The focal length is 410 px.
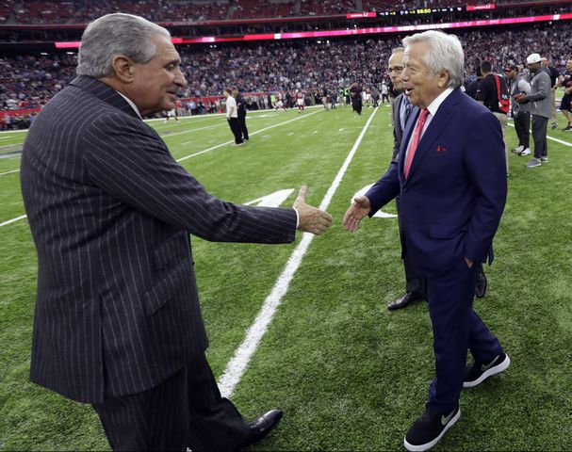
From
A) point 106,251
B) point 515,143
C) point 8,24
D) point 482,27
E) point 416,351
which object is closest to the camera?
point 106,251

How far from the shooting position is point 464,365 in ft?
7.56

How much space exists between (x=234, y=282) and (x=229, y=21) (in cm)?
5810

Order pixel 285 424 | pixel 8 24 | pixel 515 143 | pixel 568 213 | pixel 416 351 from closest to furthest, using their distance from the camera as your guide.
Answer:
1. pixel 285 424
2. pixel 416 351
3. pixel 568 213
4. pixel 515 143
5. pixel 8 24

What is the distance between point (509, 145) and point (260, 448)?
35.0 ft

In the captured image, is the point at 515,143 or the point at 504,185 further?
the point at 515,143

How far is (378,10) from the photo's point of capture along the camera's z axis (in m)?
60.0

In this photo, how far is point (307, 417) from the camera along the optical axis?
267 cm

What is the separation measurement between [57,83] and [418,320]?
5516 centimetres

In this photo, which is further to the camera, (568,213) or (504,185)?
(568,213)

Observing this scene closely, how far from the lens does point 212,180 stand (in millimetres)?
10164

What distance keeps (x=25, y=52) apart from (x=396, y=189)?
5950 cm

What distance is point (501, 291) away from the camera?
3.93 meters

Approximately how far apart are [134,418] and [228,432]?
0.87 metres

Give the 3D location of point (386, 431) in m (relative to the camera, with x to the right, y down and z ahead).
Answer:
(0.61, 1.24, 2.50)

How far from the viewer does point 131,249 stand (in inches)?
56.9

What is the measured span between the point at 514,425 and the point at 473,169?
1567 mm

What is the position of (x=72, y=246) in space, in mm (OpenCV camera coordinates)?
(-721, 68, 1396)

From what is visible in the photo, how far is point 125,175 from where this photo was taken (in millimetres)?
1354

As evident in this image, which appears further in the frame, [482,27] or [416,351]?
[482,27]

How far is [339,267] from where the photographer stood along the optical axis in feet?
15.8

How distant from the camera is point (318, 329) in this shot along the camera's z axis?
11.9 feet

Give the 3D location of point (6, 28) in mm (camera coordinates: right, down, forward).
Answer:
(-31377, -22133, 46438)
